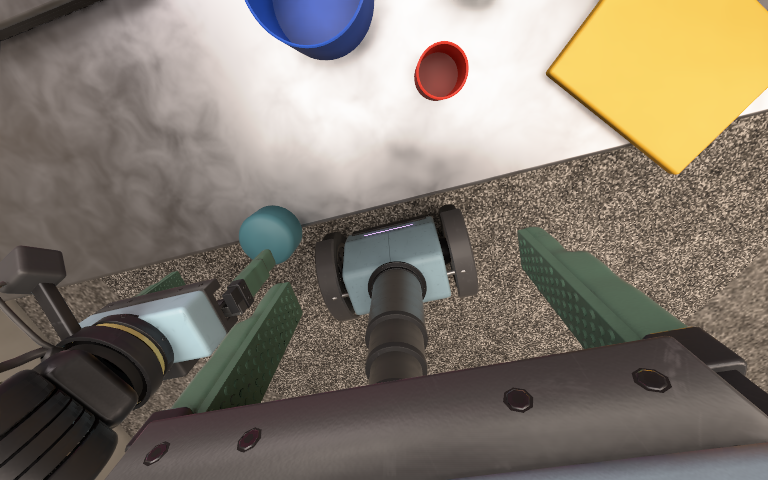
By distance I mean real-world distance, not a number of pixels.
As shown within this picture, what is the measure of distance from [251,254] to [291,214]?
0.086 meters

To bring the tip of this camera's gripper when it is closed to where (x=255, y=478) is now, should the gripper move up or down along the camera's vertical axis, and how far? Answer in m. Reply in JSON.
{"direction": "down", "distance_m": 0.023}

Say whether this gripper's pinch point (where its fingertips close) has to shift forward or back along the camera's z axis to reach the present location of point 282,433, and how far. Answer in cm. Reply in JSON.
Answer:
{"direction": "back", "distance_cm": 9.3}

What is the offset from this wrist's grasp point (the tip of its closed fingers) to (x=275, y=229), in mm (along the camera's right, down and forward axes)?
(-168, -32, 303)

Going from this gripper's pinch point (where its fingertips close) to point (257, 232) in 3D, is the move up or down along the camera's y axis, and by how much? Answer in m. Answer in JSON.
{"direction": "up", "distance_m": 0.028}

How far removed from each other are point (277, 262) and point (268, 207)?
3.43 inches

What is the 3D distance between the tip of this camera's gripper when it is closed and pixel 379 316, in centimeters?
65.8

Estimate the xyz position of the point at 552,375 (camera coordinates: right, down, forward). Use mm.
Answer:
(30, 24, 55)

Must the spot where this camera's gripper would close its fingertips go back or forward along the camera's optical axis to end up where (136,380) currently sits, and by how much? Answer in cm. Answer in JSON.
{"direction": "forward", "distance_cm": 6.2}

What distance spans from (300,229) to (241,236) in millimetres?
87

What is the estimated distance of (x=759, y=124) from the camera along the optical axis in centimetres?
113.2

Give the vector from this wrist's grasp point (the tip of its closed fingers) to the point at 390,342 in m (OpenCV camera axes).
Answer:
(0.006, 0.213, 0.544)

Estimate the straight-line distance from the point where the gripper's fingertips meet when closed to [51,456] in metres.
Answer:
0.200

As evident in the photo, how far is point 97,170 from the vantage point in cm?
48.5

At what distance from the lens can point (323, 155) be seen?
1.511ft

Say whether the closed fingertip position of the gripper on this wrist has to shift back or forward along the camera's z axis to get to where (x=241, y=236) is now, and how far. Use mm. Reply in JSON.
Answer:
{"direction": "forward", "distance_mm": 311}

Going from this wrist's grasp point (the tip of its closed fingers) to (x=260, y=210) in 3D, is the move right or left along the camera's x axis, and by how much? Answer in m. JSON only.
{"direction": "left", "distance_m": 0.198}

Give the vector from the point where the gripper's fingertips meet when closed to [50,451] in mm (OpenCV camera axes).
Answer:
(-178, 90, 6)

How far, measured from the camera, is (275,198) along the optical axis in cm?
49.0

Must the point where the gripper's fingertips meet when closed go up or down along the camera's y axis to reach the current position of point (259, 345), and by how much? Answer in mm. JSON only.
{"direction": "down", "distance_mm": 24}
